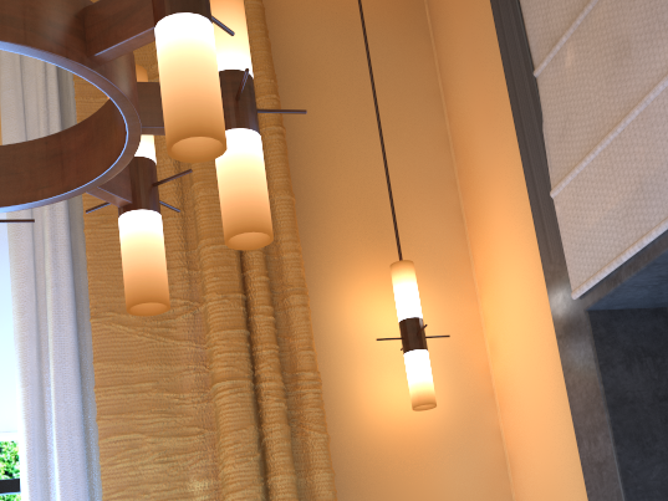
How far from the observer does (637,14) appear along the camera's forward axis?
3.09 meters

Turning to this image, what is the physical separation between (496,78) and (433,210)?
1.87ft

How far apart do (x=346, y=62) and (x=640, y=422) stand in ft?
6.39

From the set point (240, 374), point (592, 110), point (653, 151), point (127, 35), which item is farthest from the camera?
point (240, 374)

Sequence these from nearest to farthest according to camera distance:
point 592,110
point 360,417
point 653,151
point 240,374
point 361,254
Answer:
point 653,151
point 592,110
point 240,374
point 360,417
point 361,254

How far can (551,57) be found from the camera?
3580 mm

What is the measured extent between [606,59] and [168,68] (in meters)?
1.93

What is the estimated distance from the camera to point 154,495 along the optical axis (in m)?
3.46

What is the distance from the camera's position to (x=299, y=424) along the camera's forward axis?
3671 millimetres

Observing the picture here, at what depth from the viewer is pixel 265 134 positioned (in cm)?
403

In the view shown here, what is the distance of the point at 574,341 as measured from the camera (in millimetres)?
3429

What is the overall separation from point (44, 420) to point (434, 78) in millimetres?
2090

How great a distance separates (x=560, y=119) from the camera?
3505mm

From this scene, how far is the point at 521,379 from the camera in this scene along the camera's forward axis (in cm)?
387

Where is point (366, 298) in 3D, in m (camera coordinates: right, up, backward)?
(0.12, -0.18, -4.09)

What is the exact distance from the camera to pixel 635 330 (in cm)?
338

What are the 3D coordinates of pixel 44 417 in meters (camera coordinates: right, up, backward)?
(-0.93, -0.53, -3.53)

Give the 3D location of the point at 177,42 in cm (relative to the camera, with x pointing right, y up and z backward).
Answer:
(-22, 30, -163)

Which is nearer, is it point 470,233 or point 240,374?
point 240,374

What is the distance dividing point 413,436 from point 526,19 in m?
1.49

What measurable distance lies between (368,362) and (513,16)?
130 centimetres

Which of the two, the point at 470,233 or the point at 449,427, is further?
the point at 470,233
